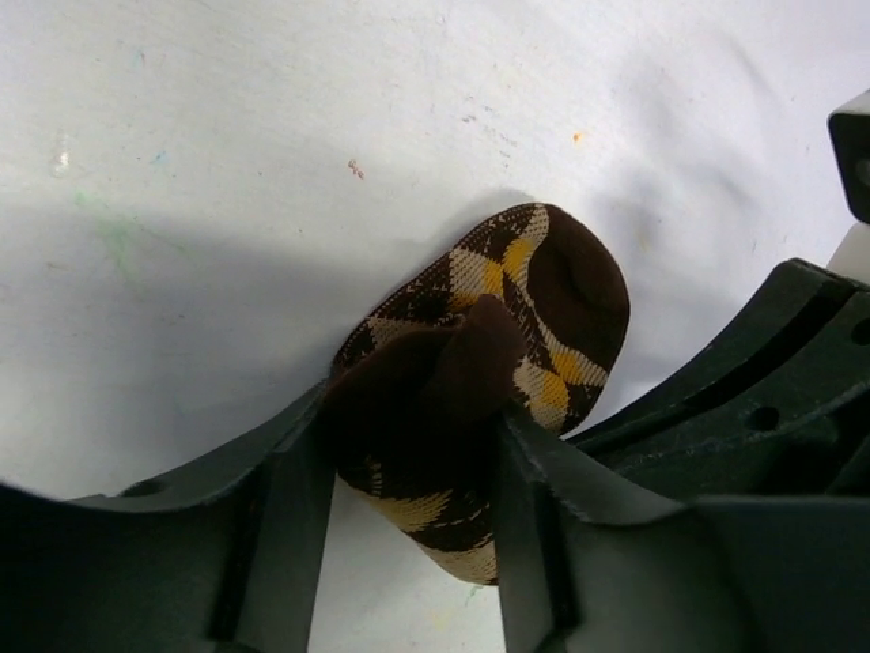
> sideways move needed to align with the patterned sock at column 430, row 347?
right 0.5 centimetres
